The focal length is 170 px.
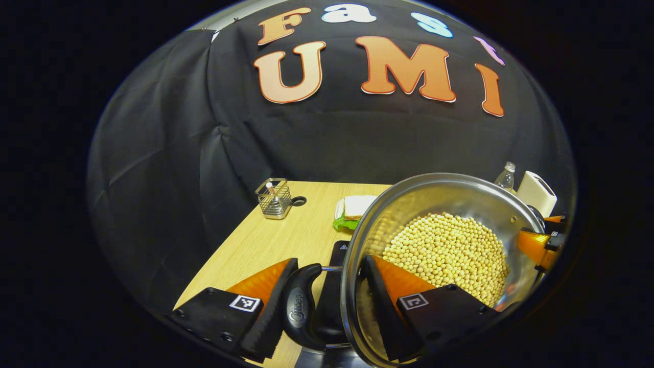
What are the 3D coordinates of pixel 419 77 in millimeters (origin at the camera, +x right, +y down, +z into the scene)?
(307, -406, 353)

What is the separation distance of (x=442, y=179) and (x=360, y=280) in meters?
0.164

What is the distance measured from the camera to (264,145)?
68.5 centimetres

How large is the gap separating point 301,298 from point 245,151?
29.59 inches

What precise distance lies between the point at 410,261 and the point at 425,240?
3.7cm

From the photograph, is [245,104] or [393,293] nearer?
[393,293]

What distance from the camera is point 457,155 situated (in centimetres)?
47.2

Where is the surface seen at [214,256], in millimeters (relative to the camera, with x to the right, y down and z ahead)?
(-275, 198, 289)

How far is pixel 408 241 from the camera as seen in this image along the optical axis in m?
0.167

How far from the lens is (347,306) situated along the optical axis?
0.075 metres

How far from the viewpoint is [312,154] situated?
2.143 feet

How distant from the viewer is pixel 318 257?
316mm

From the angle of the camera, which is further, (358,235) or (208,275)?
(208,275)

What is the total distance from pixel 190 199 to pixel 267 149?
426 millimetres

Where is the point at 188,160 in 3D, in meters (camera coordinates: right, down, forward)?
(-0.542, -0.112, 0.455)

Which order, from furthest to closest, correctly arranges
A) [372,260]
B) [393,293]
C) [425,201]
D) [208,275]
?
[208,275]
[425,201]
[372,260]
[393,293]

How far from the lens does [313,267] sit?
124 millimetres

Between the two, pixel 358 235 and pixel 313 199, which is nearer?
pixel 358 235

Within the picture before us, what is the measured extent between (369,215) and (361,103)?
0.493m

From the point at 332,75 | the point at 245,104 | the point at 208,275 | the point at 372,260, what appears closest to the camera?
the point at 372,260

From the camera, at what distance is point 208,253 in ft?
1.646

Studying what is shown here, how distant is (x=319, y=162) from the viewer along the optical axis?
667 mm

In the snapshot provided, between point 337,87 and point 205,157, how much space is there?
23.93 inches
